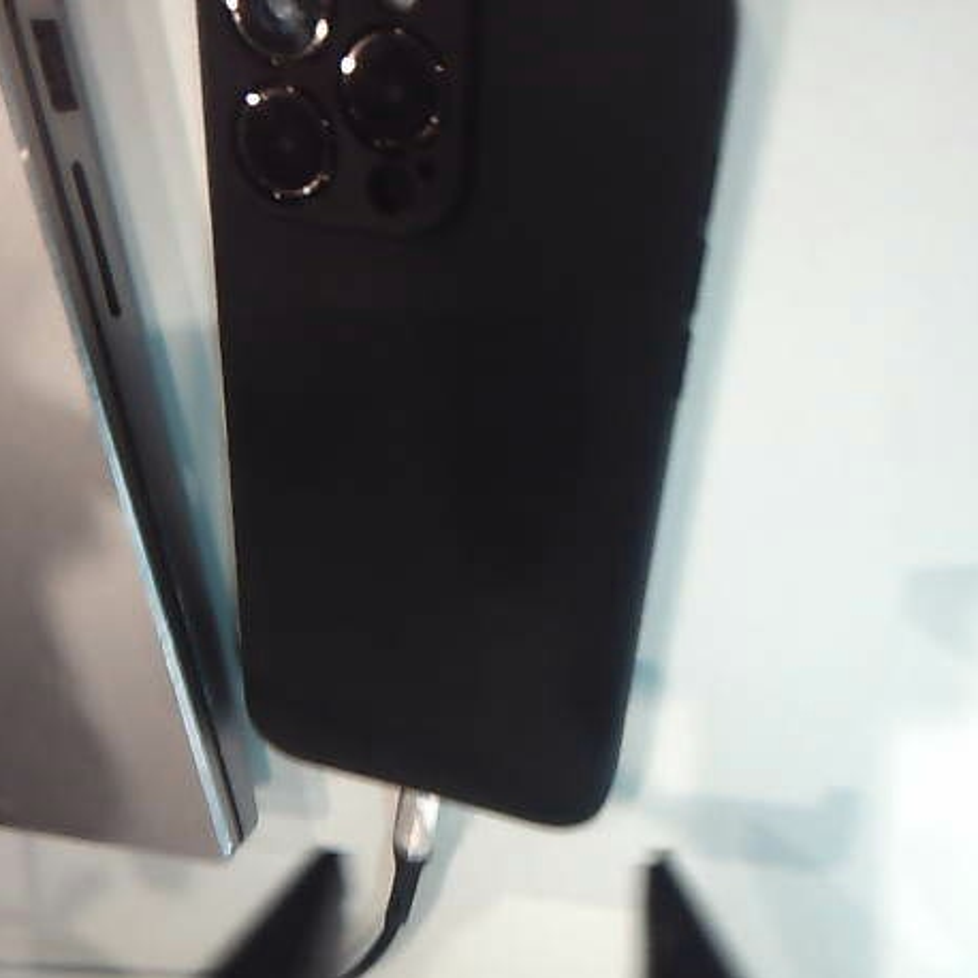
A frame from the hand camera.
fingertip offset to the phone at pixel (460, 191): Left 0.5 inches, then up 1.8 inches, then forward 3.4 inches
